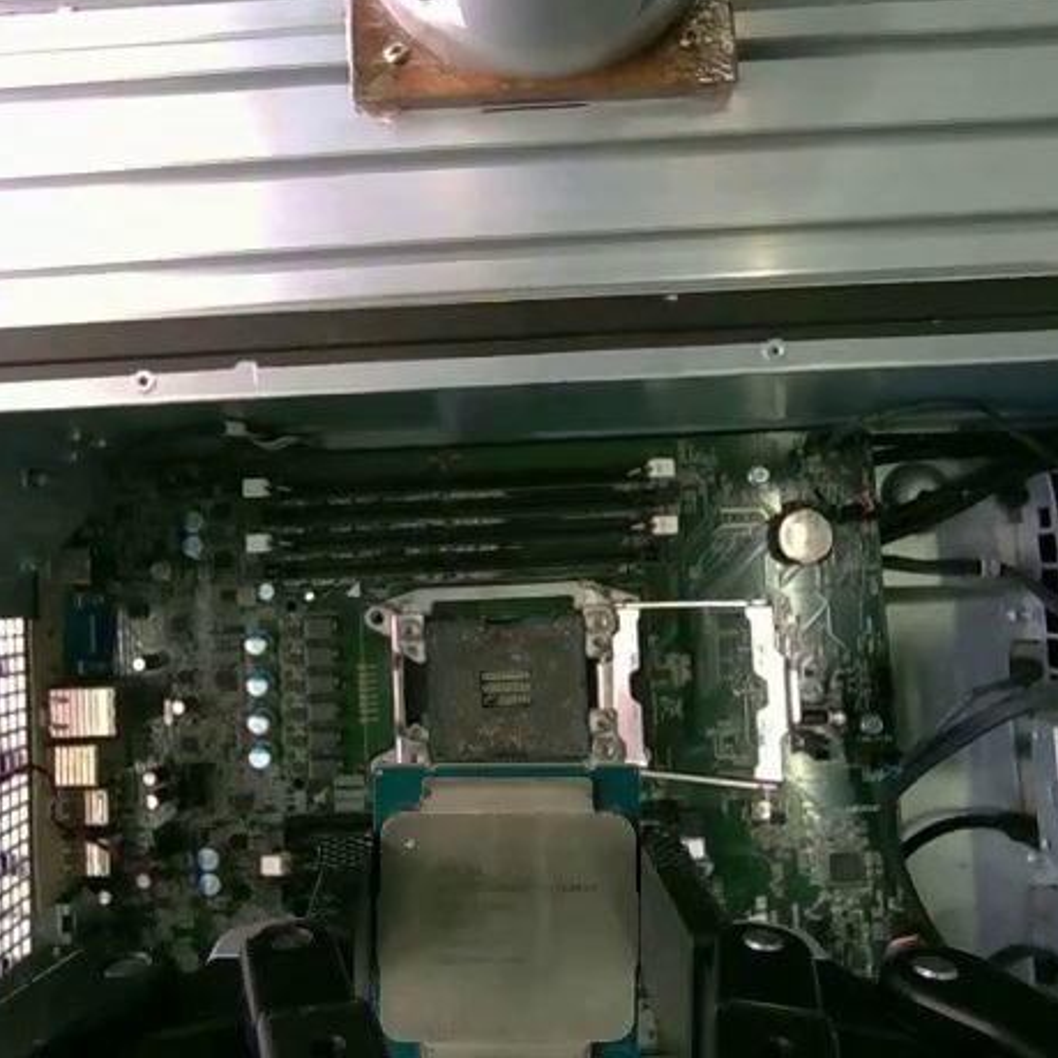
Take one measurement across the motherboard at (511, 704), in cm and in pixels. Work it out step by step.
Actual span ≈ 30.3 cm
Endpoints: (49, 704), (890, 704)
Apparent span = 890 − 49 = 841 px
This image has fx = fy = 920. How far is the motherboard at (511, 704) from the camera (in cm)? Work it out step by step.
Distance from the camera = focal length × actual span ÷ apparent span = 920 × 30.3 ÷ 841 = 33.1 cm
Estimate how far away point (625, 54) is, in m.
0.363
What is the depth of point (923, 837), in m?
0.337
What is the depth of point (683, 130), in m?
0.375
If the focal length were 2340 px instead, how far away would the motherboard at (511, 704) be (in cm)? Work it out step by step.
Distance from the camera = focal length × actual span ÷ apparent span = 2340 × 30.3 ÷ 841 = 84.3 cm
